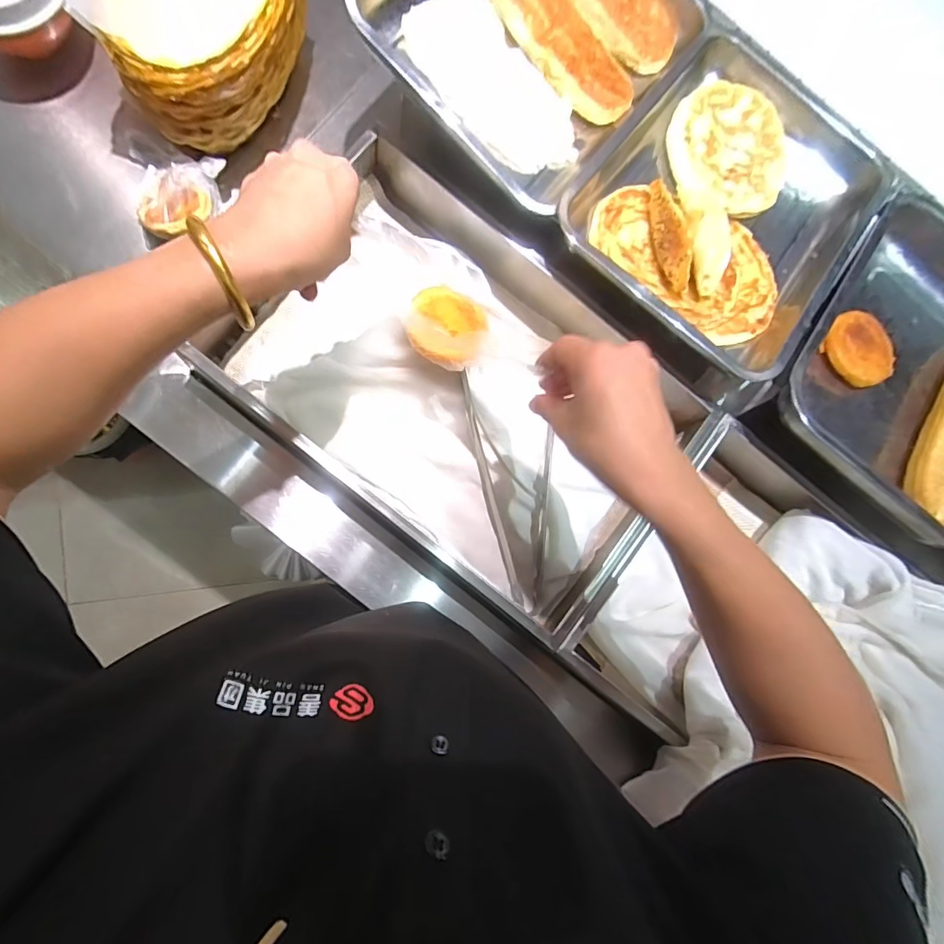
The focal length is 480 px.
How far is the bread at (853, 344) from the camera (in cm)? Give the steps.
Endpoints: (858, 310), (858, 389)
Physical size ≈ 8.2 cm
Size in pixels = 389 - 310 = 79 px
Depth = focal length × physical size / size in pixels = 480 × 8.2 / 79 = 49.8 cm
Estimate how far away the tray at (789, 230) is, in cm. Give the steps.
Endpoints: (567, 194), (783, 369)
Physical size ≈ 28.2 cm
Size in pixels = √((783 - 567)² + (369 - 194)²) = 278 px
Depth = focal length × physical size / size in pixels = 480 × 28.2 / 278 = 48.7 cm
